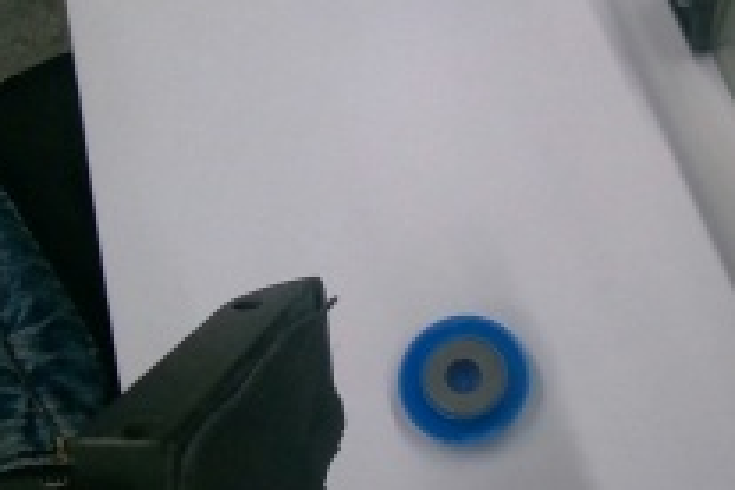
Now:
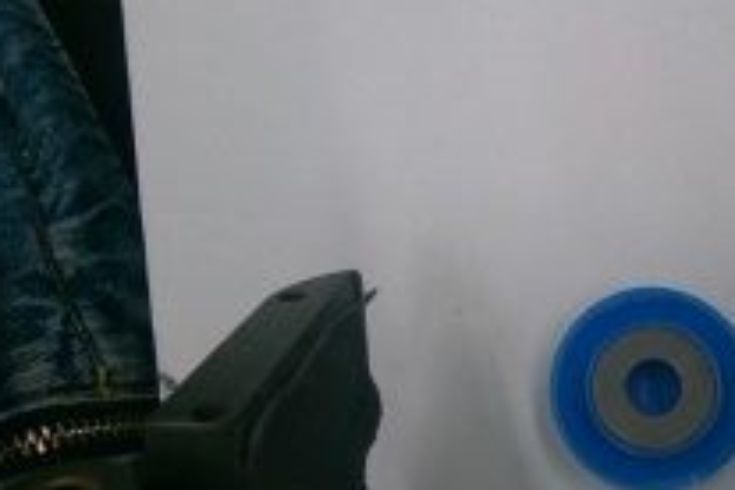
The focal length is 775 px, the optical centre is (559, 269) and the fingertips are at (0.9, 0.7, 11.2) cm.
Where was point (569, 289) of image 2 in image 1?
[408, 320]
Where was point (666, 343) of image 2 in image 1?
[471, 347]
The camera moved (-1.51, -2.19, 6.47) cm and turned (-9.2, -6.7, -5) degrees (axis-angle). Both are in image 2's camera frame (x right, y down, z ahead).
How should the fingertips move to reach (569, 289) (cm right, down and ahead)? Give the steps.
Match in image 1: (408, 320)
Lens distortion: small
Without the rotation = (408, 320) rotated by (9.2, 6.7, 5) degrees = (502, 186)
Shift in y = 186 - 289 = -103 px
Pixels from centre = 186 - 269 = -83 px
Depth = (focal length · move down - pixels from centre · move ahead) / shift = (775 · (-2.19) - (-83) · 6.47) / (-103) = (-1697.25 - (-537.01)) / (-103) = -1160.24 / (-103) = 11.3 cm
Right of the camera = (x - centre x) · depth / focal length = (569 - 559) · 11.3 / 775 = 0.1 cm
Down from the camera = (y - centre y) · depth / focal length = (289 - 269) · 11.3 / 775 = 0.3 cm
Offset = (right, down, depth) - fingertips = (0.1, 0.3, 11.3) - (0.9, 0.7, 11.2) = (-0.8, -0.4, 0.1) cm
Would the fingertips close on that exact spot? yes
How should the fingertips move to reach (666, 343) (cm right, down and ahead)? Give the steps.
Match in image 1: (471, 347)
Lens distortion: small
Without the rotation = (471, 347) rotated by (9.2, 6.7, 5) degrees = (561, 218)
Shift in y = 218 - 343 = -125 px
Pixels from centre = 218 - 269 = -51 px
Depth = (focal length · move down - pixels from centre · move ahead) / shift = (775 · (-2.19) - (-51) · 6.47) / (-125) = (-1697.25 - (-329.97)) / (-125) = -1367.28 / (-125) = 10.9 cm
Right of the camera = (x - centre x) · depth / focal length = (666 - 559) · 10.9 / 775 = 1.5 cm
Down from the camera = (y - centre y) · depth / focal length = (343 - 269) · 10.9 / 775 = 1.0 cm
Offset = (right, down, depth) - fingertips = (1.5, 1.0, 10.9) - (0.9, 0.7, 11.2) = (0.6, 0.3, -0.3) cm
Would the fingertips close on that exact spot? yes
